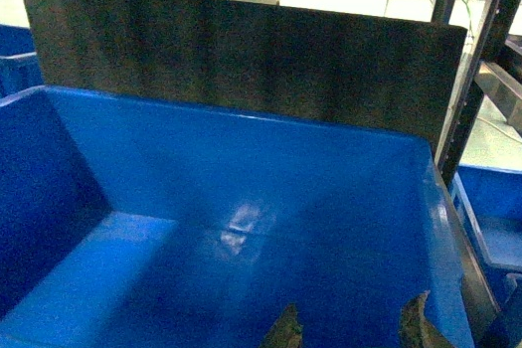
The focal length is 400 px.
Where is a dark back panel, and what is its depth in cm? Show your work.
Pixel: (240, 60)
Endpoints: (31, 30), (450, 89)
Apparent size = sqrt((450 - 31)^2 + (89 - 30)^2) = 423 px
True size ≈ 46.8 cm
Depth = focal length * true size / apparent size = 400 * 46.8 / 423 = 44.3 cm
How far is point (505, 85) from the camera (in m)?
0.641
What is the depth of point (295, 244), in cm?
52.0
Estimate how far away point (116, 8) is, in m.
0.423
